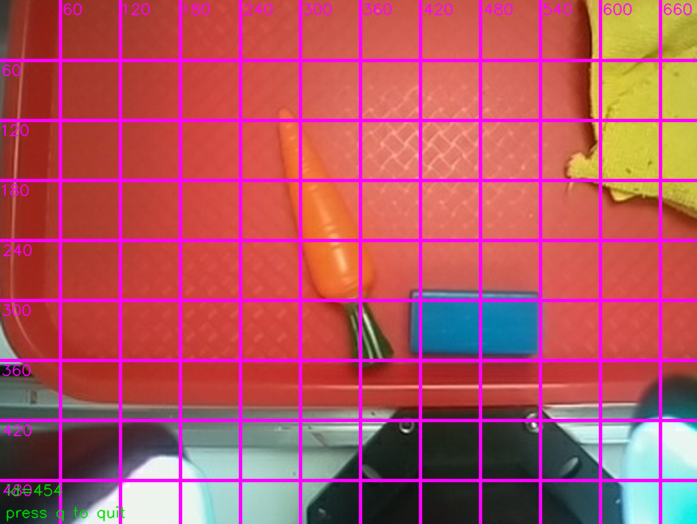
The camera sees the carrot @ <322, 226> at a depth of 0.27 metres.
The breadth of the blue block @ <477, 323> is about 0.03 metres.
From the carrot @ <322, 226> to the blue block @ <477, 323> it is 0.09 metres.
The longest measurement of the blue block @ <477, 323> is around 0.06 metres.
